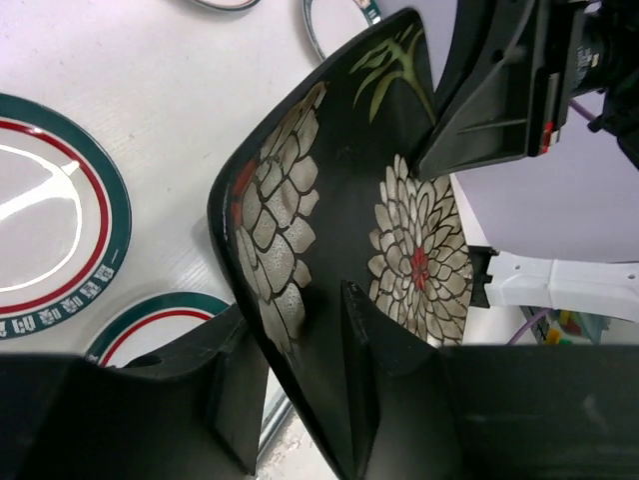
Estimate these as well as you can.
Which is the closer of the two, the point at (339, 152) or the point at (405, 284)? The point at (339, 152)
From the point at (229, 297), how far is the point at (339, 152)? Approximately 326 millimetres
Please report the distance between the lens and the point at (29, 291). Approximately 322 millimetres
